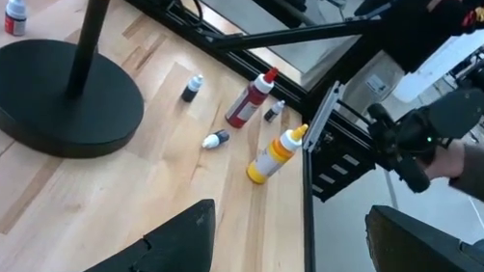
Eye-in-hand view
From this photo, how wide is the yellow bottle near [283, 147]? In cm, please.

3.5 centimeters

